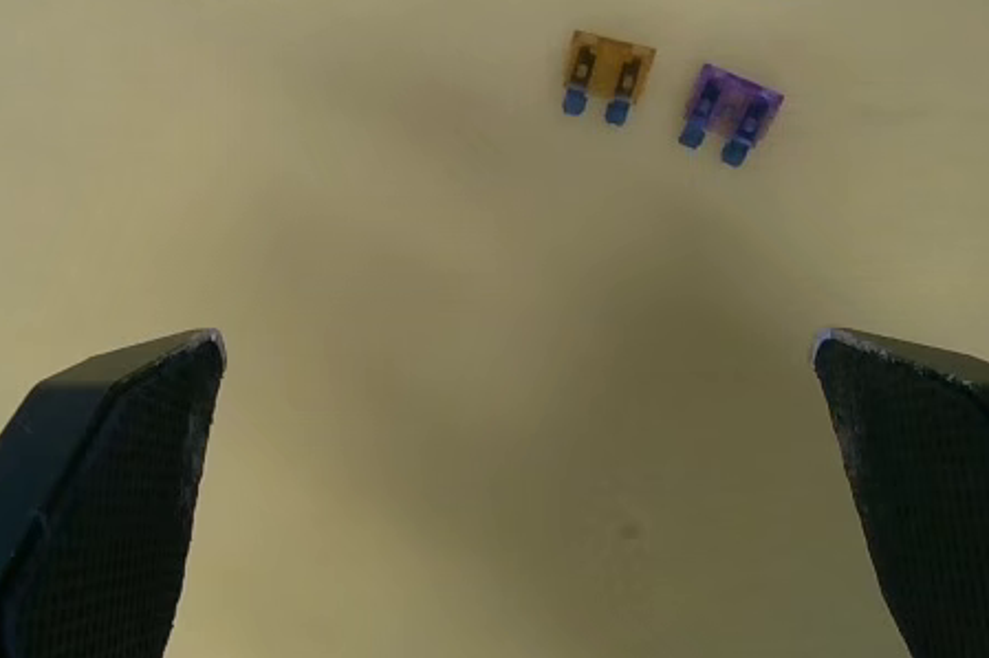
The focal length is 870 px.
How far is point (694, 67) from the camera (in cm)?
18.9
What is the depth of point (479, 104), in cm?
19.2
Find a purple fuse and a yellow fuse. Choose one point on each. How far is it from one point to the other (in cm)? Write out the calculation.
Purple fuse: at (734, 106), depth ≈ 18.2 cm
Yellow fuse: at (606, 67), depth ≈ 18.8 cm
Difference in the image plane ≈ 2.8 cm
Depth difference = 18.8 − 18.2 = 0.6 cm
Distance = √(difference in the image plane² + depth difference²) = √(2.8² + 0.6²) = 2.9 cm
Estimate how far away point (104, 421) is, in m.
0.070
